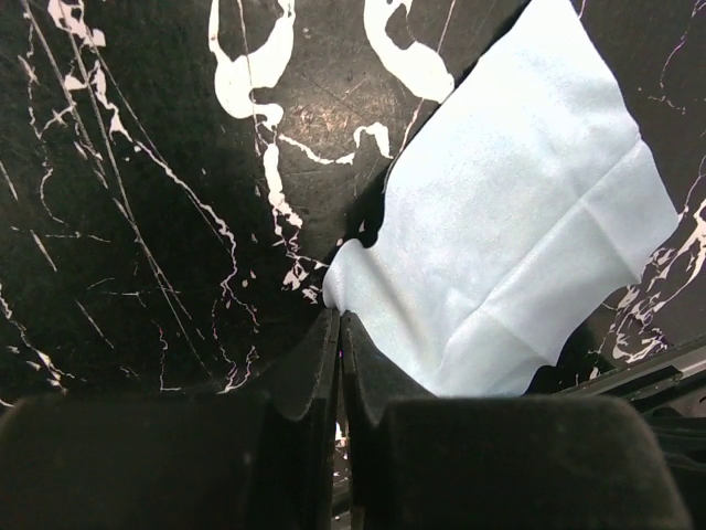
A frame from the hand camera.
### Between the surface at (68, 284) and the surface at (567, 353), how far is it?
Estimated: 21.2 centimetres.

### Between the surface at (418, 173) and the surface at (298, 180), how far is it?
Estimated: 3.7 centimetres.

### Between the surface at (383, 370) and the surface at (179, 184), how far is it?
Estimated: 6.9 centimetres.

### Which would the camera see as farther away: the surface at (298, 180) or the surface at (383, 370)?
The surface at (298, 180) is the farther one.

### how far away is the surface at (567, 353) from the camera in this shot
It's 21.2 centimetres away.

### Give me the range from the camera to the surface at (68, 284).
The depth is 11.5 centimetres.

